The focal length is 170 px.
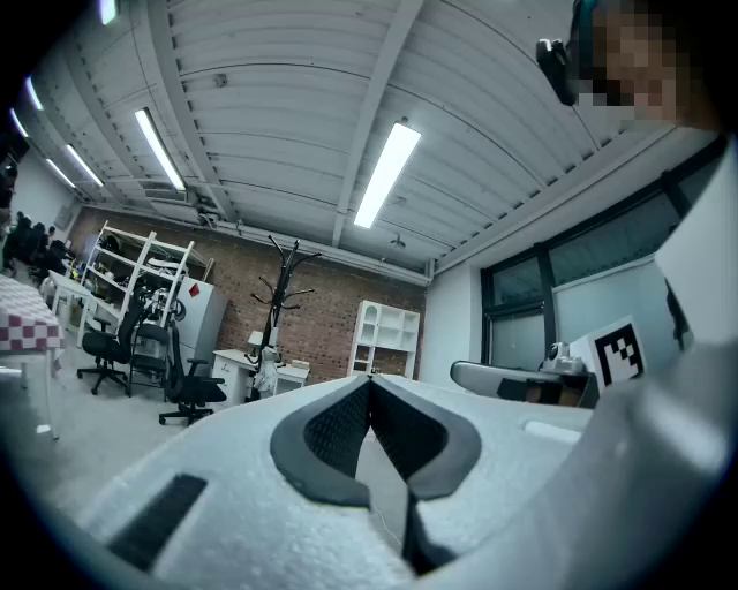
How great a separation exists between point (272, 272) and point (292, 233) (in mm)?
842

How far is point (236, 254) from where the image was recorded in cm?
259.7

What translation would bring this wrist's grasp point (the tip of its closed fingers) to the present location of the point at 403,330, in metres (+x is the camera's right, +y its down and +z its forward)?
(0.532, 0.576, 2.665)

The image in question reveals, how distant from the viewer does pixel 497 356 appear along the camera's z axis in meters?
1.951

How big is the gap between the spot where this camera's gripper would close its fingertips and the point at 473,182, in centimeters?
208.9

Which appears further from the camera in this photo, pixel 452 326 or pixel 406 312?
pixel 406 312

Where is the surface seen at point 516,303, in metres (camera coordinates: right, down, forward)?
(1.824, 0.150, 1.801)

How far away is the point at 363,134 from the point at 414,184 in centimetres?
79.9

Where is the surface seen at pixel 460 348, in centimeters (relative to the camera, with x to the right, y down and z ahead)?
(125.2, 78.8, 218.5)

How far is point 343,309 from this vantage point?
2.871 m

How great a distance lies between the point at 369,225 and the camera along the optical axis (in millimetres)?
1928

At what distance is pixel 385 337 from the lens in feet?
8.959

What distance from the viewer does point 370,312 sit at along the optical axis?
273.0cm

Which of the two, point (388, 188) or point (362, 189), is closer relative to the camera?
point (388, 188)

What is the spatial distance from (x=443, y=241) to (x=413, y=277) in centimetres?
78.6

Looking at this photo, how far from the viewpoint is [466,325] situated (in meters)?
2.207

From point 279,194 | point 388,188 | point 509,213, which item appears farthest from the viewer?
point 279,194

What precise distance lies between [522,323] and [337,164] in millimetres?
2826

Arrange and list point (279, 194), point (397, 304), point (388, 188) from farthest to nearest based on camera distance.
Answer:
point (397, 304), point (279, 194), point (388, 188)

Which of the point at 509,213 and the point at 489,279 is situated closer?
the point at 509,213

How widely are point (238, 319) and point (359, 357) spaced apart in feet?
6.719

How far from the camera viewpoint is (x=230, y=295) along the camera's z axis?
2420 mm

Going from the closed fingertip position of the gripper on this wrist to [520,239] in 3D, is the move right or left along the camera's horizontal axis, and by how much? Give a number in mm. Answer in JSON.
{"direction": "right", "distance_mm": 1792}

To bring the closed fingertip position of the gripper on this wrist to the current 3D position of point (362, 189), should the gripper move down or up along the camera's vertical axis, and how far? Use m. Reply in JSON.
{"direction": "up", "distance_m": 1.257}

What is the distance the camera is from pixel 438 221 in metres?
2.150

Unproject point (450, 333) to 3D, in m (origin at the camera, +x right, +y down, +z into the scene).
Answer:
(1.211, 0.634, 2.452)

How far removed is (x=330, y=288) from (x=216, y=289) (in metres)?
1.731
